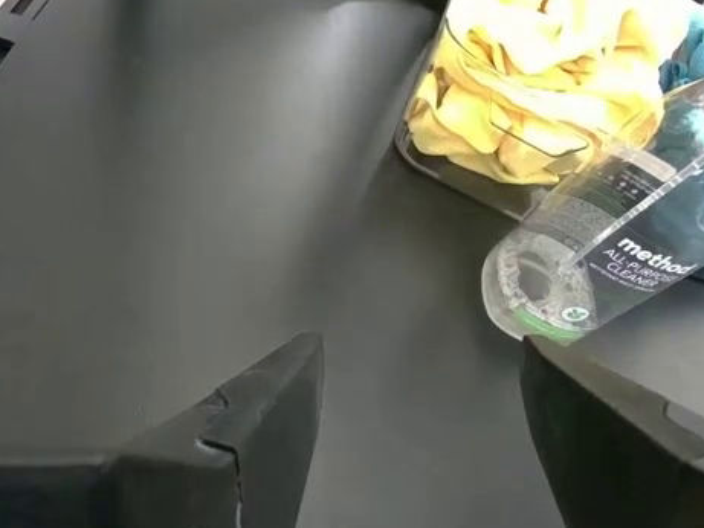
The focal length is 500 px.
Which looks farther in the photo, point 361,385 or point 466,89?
point 466,89

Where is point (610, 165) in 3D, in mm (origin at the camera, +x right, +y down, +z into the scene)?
(135, -52, 252)

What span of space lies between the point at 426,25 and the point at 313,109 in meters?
0.221

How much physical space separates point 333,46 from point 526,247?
0.259 meters

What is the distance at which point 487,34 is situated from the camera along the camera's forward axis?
0.330 meters

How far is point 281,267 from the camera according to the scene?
0.301m

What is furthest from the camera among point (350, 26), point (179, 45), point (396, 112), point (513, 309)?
point (350, 26)

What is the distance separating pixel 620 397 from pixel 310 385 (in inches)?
2.03

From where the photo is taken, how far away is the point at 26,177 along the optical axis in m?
0.275

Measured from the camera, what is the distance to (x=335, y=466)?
0.250 meters

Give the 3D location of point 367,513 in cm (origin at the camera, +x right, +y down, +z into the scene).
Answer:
(0.8, 12.3, 24.3)

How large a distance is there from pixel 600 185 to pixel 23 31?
0.363 meters

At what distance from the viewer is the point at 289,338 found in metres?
0.279

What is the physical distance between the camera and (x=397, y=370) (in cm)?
29.2

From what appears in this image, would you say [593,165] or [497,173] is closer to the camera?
[593,165]

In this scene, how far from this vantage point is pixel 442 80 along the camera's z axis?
0.348 meters

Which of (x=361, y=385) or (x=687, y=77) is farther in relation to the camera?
(x=687, y=77)

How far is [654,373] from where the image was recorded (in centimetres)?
36.7

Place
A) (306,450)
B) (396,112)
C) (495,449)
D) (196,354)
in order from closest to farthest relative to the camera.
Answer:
1. (306,450)
2. (196,354)
3. (495,449)
4. (396,112)

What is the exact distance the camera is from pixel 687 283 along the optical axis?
0.447m

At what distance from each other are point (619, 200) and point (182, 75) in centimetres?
29.6

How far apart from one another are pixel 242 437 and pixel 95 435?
0.196 meters

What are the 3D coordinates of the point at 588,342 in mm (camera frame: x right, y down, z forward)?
(177, 59, 360)
